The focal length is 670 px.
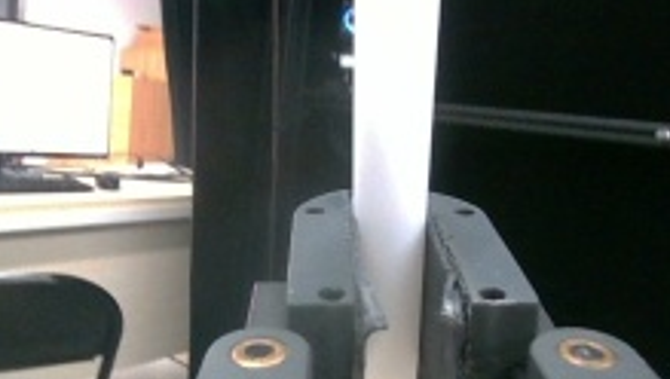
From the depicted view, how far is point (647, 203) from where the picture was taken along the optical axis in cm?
122.9

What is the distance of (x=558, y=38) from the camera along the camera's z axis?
52.23 inches

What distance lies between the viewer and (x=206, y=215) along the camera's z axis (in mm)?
1600

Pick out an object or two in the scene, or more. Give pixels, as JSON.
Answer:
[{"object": "strip", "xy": [393, 148]}]

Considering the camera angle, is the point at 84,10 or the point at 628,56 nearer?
the point at 628,56

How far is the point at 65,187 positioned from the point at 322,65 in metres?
0.755

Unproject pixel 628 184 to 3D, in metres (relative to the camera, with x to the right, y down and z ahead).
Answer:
(0.548, -0.008, 1.249)

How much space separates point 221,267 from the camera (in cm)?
164.9

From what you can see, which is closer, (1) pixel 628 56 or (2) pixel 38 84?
(1) pixel 628 56

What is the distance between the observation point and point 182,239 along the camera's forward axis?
6.308 ft

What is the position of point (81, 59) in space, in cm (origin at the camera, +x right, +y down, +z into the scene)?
(-72.7, -37.1, 189.3)

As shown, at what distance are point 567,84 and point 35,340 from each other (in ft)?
3.466

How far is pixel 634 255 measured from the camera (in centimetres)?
125.4

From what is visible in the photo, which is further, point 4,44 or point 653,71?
point 4,44

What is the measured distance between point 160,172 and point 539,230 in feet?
4.367

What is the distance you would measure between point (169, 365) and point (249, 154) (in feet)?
2.827

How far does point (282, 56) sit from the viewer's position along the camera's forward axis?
162.4 centimetres

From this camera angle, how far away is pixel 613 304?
1.286 meters
